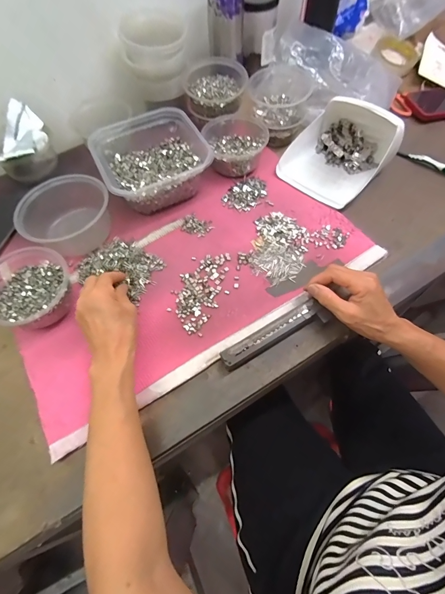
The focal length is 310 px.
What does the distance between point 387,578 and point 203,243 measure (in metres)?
0.423

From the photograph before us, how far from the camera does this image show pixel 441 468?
50.5 cm

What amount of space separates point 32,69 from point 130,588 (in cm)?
74.2

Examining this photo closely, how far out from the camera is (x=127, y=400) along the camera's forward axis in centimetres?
32.9

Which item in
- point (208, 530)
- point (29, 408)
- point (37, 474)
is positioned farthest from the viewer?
point (208, 530)

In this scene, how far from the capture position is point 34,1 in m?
0.494

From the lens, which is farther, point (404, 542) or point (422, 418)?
point (422, 418)

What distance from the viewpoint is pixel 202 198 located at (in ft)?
1.764

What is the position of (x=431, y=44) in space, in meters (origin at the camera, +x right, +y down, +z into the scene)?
(0.473, -0.570, 0.697)

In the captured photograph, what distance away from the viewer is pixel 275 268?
18.32 inches

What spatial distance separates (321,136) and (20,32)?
543 millimetres

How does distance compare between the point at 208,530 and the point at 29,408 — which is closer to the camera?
the point at 29,408

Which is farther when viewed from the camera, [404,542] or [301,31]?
[301,31]

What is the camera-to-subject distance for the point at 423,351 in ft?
1.220

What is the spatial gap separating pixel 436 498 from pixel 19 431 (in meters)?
0.461

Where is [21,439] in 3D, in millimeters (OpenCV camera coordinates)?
(-247, 175, 379)

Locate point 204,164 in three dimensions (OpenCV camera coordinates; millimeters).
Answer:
(-27, -207, 481)

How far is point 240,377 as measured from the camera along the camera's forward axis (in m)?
0.403

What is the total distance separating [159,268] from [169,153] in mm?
230

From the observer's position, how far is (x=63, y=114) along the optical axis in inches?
23.41

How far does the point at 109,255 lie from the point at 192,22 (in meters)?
0.509

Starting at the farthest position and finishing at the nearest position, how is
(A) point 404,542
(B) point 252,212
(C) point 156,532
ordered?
(B) point 252,212, (C) point 156,532, (A) point 404,542

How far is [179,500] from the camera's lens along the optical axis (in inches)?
35.52
